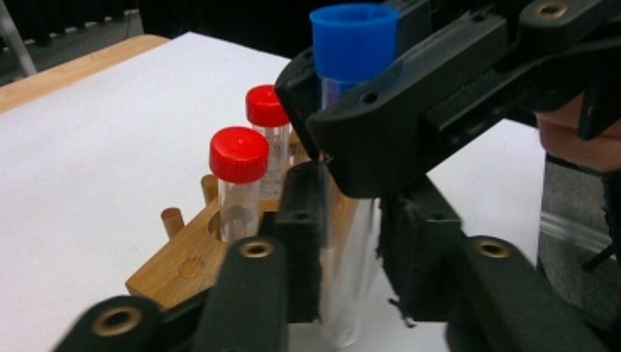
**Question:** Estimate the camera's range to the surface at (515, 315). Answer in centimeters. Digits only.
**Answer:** 5.3

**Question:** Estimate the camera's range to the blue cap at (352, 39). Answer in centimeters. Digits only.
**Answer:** 6.2

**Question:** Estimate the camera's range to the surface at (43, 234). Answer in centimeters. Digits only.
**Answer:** 26.1

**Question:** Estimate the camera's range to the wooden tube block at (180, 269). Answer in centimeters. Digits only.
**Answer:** 14.5

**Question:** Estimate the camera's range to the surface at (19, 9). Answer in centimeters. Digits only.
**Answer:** 179.3

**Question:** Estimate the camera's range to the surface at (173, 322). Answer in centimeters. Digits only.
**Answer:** 6.4

